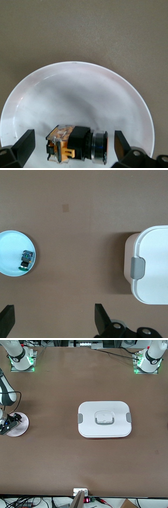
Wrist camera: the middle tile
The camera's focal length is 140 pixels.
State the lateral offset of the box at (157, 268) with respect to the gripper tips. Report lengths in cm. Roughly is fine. right by 28 cm
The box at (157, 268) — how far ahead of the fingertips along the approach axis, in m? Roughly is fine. 0.23 m
